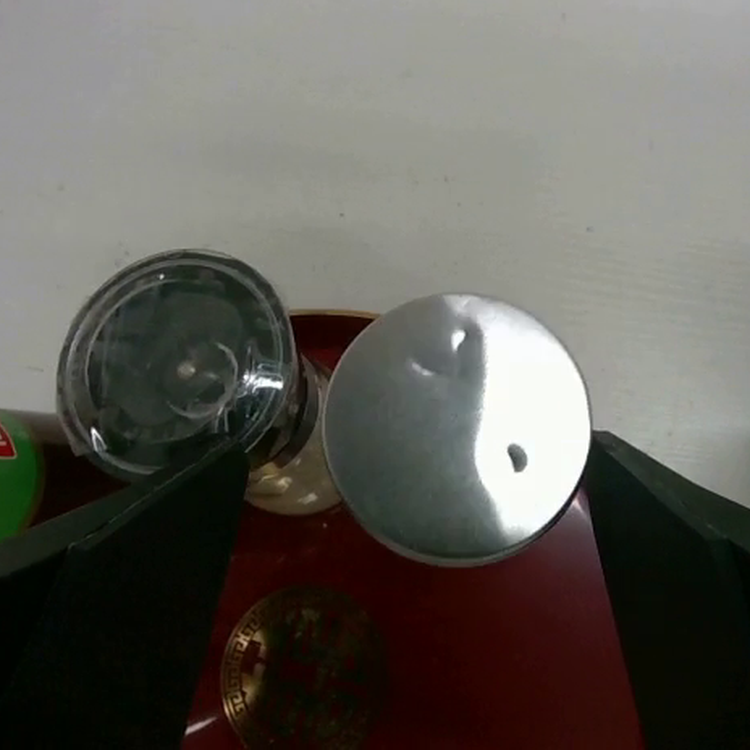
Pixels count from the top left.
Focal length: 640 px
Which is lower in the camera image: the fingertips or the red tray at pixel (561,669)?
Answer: In the camera image, the red tray at pixel (561,669) appears lower than the fingertips.
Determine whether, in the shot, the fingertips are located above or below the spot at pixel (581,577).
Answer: In the shot, the fingertips are above the spot at pixel (581,577).
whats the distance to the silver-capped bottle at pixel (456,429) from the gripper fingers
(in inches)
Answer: The gap is 0.8 in.
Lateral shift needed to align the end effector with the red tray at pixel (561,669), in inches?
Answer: 2.2 in to the right.
